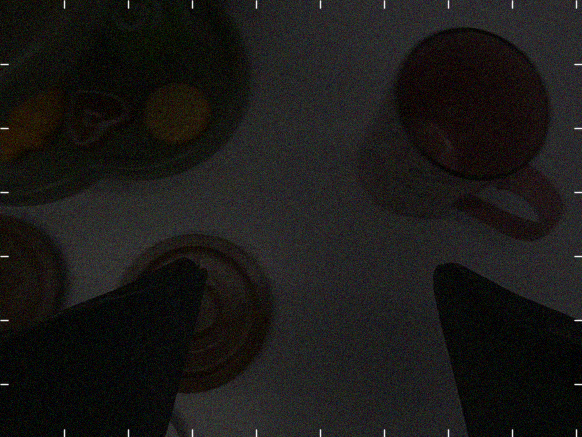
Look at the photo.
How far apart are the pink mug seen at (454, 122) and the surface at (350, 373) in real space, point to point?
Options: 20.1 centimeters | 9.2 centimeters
20.1 centimeters
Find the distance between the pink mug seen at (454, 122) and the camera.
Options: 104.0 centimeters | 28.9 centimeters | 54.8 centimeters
28.9 centimeters
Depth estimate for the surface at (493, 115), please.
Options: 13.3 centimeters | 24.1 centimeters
24.1 centimeters
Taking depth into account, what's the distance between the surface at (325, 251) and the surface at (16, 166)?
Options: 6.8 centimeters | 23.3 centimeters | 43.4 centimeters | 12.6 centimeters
23.3 centimeters
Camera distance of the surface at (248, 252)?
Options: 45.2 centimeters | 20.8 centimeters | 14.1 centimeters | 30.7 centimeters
30.7 centimeters
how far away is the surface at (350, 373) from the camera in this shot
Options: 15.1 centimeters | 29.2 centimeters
29.2 centimeters
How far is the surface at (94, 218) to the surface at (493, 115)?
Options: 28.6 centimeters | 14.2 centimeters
28.6 centimeters
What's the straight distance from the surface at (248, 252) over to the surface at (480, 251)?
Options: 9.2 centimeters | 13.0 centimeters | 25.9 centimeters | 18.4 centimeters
18.4 centimeters
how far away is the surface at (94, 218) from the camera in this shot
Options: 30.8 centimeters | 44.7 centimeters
30.8 centimeters
